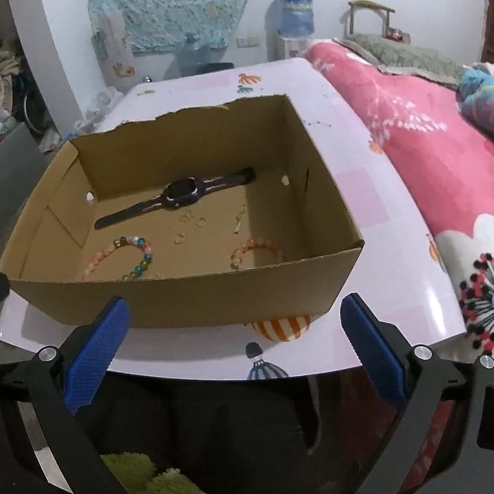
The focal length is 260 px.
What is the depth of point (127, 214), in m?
0.332
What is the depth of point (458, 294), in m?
0.194
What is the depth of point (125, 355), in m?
0.220
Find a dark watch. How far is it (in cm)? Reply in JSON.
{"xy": [182, 194], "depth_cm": 32.6}
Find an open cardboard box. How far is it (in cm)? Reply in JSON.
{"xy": [187, 300], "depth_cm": 17.6}
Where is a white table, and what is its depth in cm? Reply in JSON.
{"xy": [379, 202], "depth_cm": 28.1}
